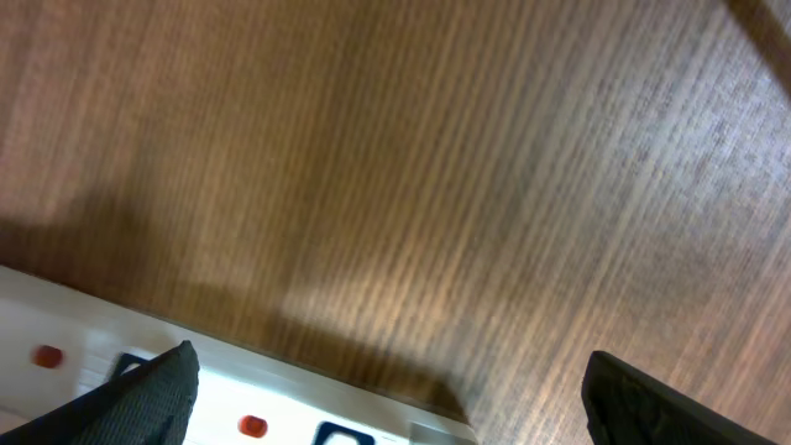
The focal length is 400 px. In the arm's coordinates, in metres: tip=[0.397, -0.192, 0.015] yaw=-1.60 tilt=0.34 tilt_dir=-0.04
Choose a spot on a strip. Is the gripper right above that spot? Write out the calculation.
Strip: pixel (287, 398)
Spot straight below the gripper: (391, 330)
Offset right in the image ~ -0.027 m
Offset up in the image ~ -0.011 m
Image right, in the arm's axes = (cos(yaw), sin(yaw)) = (cos(-1.60), sin(-1.60)) = (-0.029, -1.000)
Image up, in the arm's axes = (-sin(yaw), cos(yaw)) = (1.000, -0.029)
Move = offset right * image right + offset up * image up = -0.027 * (-0.029, -1.000) + (-0.011) * (1.000, -0.029) = (-0.010, 0.027) m
Goal = tip + move = (0.397, -0.192) + (-0.010, 0.027) = (0.387, -0.165) m
Length of the move = sqrt((-0.010)**2 + 0.027**2) = 0.029 m
Lined up (within 0.02 m)? 0.029 >= 0.02, so no
